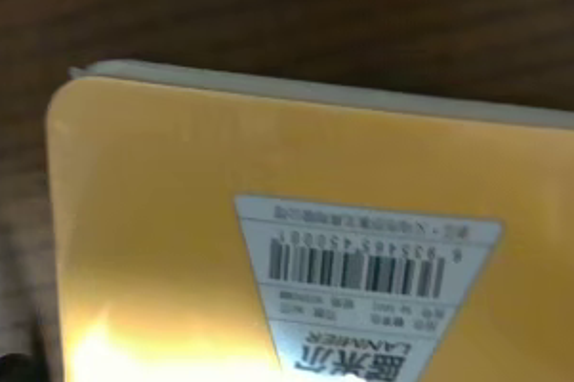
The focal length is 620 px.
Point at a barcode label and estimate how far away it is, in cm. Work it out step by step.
Position in the image: (317, 266)
Opposite edges: (269, 259), (444, 279)
Span in pixels = sqrt((444 - 269)^2 + (279 - 259)^2) = 176 px
Actual span ≈ 2.2 cm
Distance from the camera = focal length * actual span / span in pixels = 620 * 2.2 / 176 = 7.8 cm
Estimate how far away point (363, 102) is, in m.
0.074
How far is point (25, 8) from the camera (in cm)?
8.1
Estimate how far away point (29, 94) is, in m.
0.084
